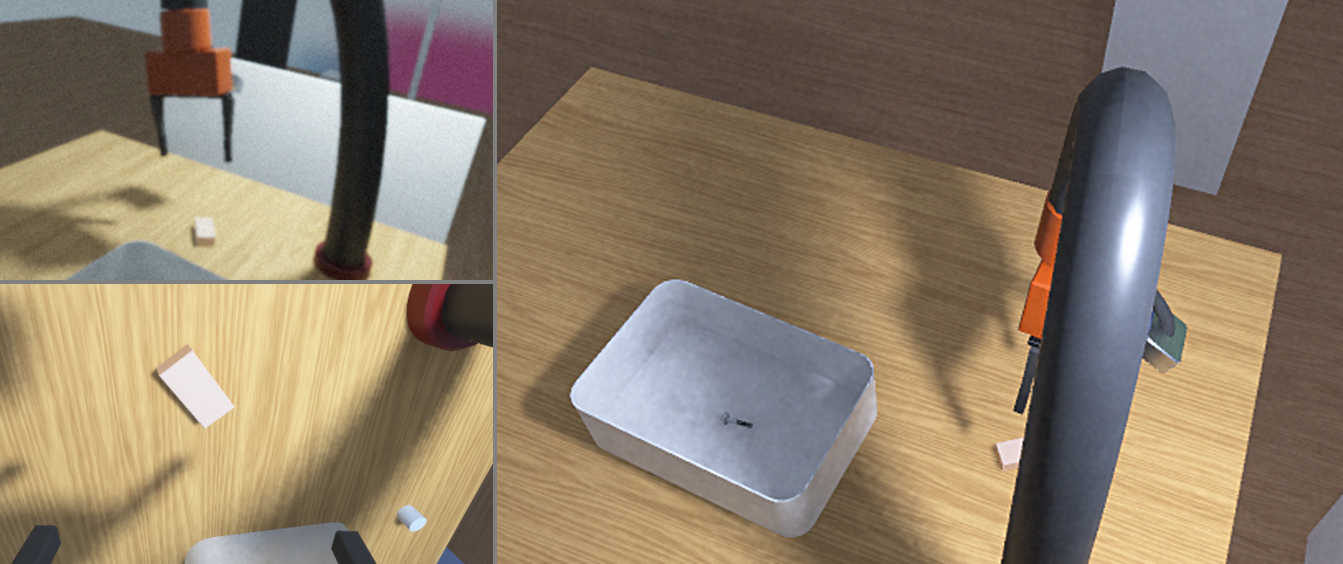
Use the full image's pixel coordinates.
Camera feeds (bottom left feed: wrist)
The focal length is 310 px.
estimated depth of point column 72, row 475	233 mm
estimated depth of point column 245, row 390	250 mm
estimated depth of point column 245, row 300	213 mm
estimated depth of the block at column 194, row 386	214 mm
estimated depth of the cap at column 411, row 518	398 mm
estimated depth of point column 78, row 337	184 mm
